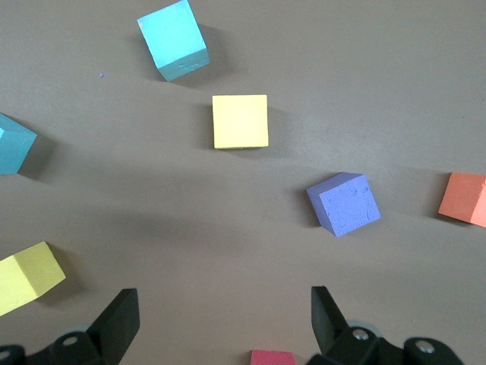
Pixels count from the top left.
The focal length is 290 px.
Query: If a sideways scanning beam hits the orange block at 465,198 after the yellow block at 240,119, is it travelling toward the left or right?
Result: right
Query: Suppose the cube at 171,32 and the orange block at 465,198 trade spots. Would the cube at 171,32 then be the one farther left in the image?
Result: no
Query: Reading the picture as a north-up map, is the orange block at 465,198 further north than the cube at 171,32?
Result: no
